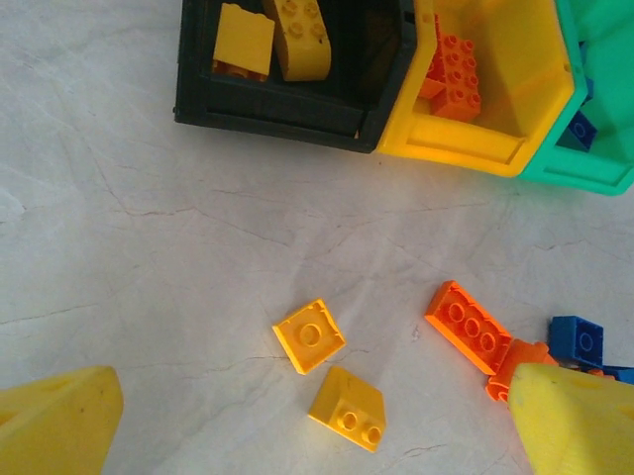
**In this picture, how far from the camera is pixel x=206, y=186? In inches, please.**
9.0 inches.

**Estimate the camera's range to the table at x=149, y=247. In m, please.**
0.211 meters.

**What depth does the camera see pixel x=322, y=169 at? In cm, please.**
26.1 centimeters.

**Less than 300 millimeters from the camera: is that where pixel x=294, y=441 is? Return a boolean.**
True

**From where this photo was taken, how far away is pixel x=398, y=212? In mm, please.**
277 millimeters.

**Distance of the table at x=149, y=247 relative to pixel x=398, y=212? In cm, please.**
16.6 centimeters.

